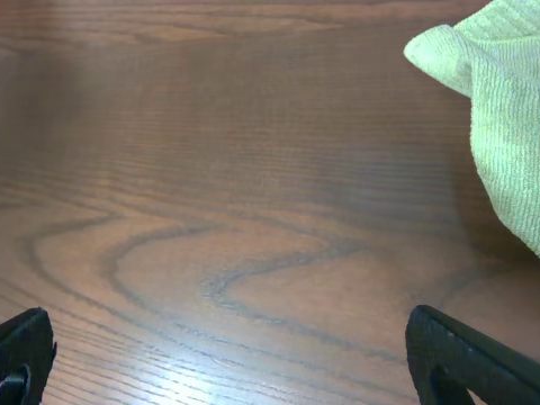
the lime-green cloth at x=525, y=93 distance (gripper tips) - 199 millimetres.
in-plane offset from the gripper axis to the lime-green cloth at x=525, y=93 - Right by 153 millimetres; up by 44 millimetres.
